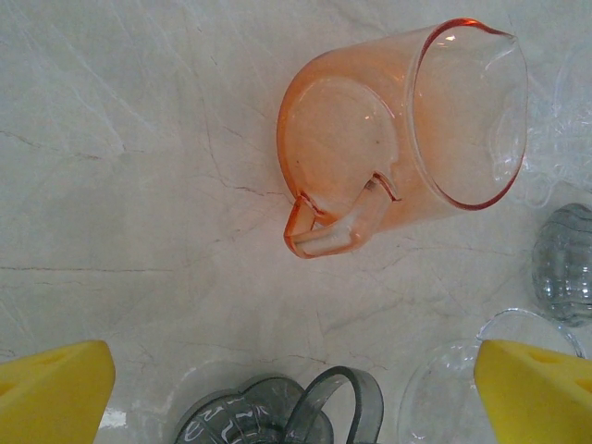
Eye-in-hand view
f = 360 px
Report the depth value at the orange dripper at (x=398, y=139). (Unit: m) Roughly 0.133 meters from the viewpoint.
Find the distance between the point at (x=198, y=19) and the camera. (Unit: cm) 17.5 centimeters, roughly.
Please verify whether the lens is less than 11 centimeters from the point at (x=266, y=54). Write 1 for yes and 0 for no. 0
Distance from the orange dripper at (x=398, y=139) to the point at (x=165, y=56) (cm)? I'd say 11.4 centimeters.
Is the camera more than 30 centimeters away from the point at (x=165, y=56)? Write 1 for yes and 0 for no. 0
